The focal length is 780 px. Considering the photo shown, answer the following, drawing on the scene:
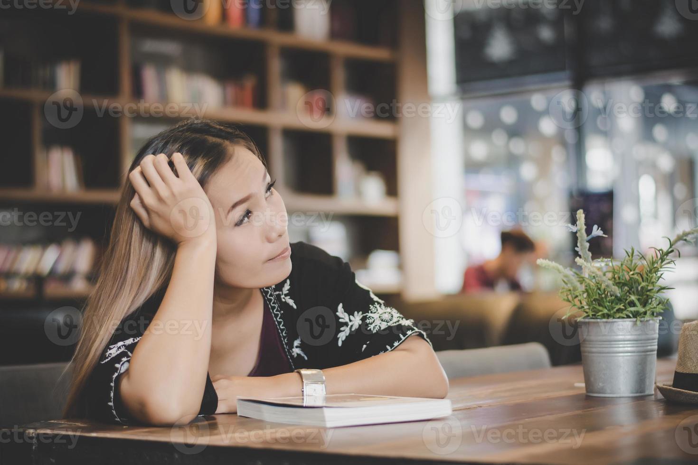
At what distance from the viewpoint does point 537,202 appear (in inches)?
259

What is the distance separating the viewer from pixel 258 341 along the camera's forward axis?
1593 millimetres

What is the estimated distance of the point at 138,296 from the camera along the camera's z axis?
1.36 meters

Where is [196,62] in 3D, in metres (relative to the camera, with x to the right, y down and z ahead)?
(-1.02, -1.13, 5.22)

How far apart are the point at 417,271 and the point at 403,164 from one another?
0.80 m

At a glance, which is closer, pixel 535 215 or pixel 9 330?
pixel 9 330

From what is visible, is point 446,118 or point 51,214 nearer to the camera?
point 51,214

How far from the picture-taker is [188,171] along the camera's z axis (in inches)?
54.0

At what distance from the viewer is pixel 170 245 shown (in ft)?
4.61

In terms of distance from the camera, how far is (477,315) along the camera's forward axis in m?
3.13

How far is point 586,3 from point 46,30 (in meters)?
3.78

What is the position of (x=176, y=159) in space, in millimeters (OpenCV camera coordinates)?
(-306, -129, 1385)

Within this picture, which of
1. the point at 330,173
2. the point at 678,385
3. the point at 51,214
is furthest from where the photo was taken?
the point at 330,173

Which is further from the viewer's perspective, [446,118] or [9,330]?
[446,118]

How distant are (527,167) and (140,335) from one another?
5791 millimetres

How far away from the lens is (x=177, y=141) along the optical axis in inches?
57.9

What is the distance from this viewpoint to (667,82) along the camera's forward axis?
18.4 feet

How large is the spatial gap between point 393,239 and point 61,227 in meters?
2.34

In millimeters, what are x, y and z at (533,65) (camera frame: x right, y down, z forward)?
(1398, -1265, 5910)

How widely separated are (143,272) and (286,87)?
4.14m

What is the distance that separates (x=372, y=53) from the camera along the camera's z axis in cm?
570

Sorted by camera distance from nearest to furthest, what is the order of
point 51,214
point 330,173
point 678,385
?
point 678,385, point 51,214, point 330,173

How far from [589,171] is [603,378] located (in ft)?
15.5
